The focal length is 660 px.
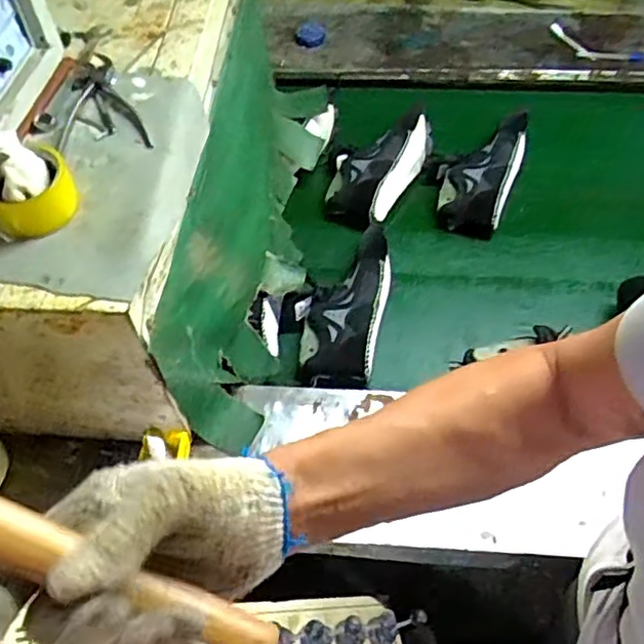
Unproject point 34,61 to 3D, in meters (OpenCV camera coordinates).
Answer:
(-0.371, -0.337, 0.853)

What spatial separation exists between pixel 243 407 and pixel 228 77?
515 millimetres

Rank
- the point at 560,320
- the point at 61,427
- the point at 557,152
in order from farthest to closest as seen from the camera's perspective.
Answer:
the point at 557,152, the point at 560,320, the point at 61,427

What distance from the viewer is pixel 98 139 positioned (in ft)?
2.642

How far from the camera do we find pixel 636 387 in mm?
408

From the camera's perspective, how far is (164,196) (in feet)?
2.568

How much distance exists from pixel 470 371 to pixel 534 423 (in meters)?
0.054

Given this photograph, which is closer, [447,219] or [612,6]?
[447,219]

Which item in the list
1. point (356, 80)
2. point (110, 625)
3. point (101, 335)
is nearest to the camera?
point (110, 625)

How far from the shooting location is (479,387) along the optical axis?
1.460ft

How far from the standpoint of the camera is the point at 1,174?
679mm

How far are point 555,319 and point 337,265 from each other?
0.387 m

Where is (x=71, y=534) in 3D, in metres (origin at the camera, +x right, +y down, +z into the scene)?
(-0.119, 0.101, 0.315)

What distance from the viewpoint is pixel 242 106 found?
1.096m

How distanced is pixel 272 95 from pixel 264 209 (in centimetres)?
21.5

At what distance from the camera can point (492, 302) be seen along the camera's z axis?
3.774ft

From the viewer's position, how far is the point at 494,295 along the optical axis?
1.155m

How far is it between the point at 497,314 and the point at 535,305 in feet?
0.230

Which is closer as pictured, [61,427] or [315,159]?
[61,427]

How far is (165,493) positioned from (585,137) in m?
1.193

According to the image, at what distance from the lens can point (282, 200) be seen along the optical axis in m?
1.233

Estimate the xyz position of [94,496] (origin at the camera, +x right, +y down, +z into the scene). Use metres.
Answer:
(-0.113, 0.087, 0.330)

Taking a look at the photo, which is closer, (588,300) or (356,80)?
(588,300)
